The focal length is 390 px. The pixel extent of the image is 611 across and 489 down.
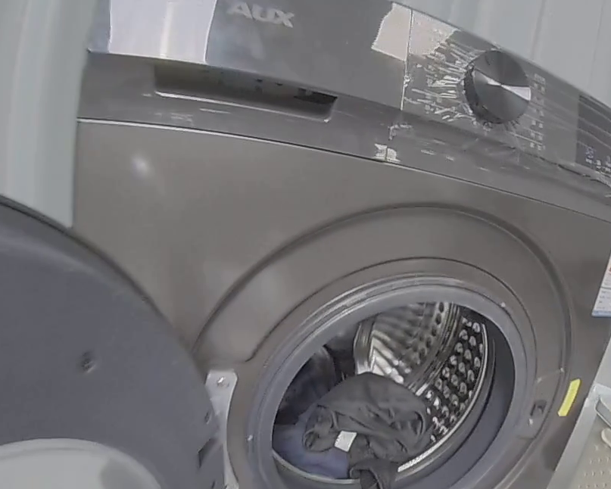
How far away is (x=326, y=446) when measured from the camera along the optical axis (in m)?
0.51

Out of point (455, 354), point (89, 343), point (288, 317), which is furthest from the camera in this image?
point (455, 354)

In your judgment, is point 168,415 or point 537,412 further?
point 537,412

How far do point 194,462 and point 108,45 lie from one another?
267mm

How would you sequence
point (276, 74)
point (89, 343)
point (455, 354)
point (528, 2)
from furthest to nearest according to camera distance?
point (528, 2) → point (455, 354) → point (276, 74) → point (89, 343)

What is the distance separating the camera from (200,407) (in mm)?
244

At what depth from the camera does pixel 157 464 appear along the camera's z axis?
200 millimetres

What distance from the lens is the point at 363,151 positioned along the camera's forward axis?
11.13 inches

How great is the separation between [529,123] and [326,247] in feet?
0.67

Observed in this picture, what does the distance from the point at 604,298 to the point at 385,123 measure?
0.35 m

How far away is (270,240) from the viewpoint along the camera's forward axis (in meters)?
0.29

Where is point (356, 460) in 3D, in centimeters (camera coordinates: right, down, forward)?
(6.0, 29.7, 49.0)

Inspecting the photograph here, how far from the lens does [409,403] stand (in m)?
0.53

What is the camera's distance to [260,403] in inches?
12.71

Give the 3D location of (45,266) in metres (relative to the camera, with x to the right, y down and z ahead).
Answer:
(-0.089, 0.005, 0.127)

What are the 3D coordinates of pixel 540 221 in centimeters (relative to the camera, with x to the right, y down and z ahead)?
(21.9, -2.8, 33.1)

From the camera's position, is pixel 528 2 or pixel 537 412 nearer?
pixel 537 412

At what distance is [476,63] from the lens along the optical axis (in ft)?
0.89

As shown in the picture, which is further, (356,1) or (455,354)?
(455,354)

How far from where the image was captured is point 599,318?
388mm

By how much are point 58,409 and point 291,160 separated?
0.665ft

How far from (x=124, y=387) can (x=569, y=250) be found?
0.40m

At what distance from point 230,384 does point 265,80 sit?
0.754ft
